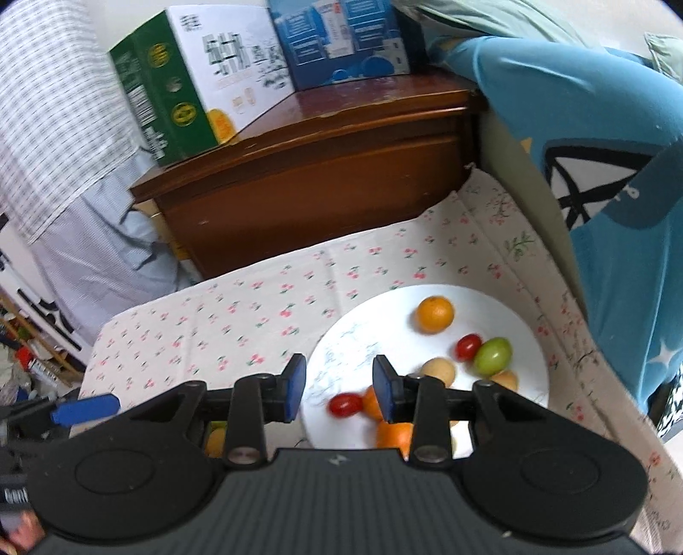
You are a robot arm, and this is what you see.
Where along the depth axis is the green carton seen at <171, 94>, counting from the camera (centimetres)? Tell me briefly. 29 cm or so.
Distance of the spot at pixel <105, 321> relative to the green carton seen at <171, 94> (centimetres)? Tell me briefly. Somewhere around 58 cm.
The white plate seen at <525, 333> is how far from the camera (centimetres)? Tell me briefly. Looks like 24 cm.
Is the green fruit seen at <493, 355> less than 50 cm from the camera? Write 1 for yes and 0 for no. 1
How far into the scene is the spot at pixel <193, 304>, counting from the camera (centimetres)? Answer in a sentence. The spot at pixel <193, 304> sits about 41 cm away.
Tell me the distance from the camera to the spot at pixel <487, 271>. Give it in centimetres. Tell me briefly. Approximately 30 cm.
